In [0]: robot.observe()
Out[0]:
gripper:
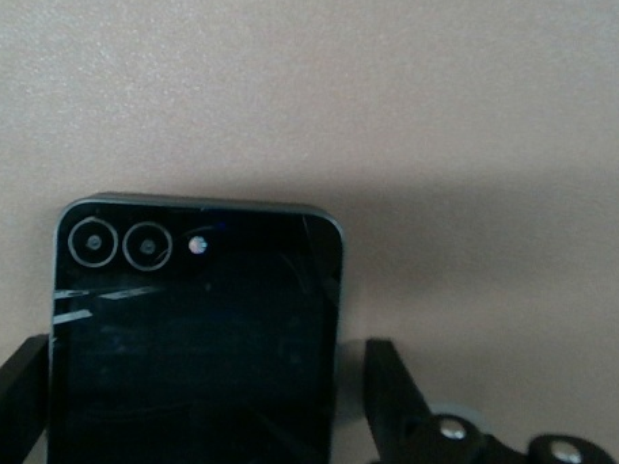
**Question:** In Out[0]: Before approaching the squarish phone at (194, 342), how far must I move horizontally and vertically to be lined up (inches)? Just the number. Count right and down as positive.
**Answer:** -0.1, -0.8

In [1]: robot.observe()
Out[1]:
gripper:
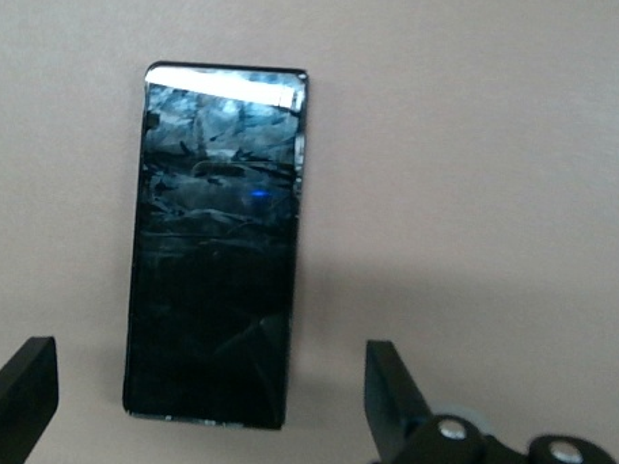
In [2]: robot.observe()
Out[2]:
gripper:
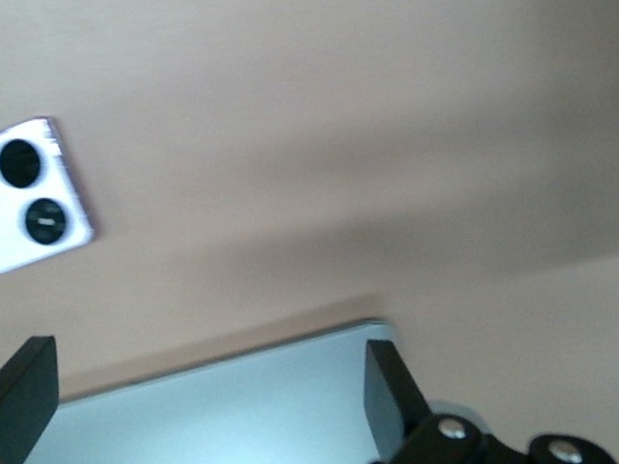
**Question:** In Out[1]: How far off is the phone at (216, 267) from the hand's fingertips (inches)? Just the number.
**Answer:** 2.4

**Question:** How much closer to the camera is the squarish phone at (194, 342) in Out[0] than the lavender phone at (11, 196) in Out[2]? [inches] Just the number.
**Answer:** 8.2

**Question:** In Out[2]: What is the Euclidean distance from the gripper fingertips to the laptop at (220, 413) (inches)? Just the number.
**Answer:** 9.4

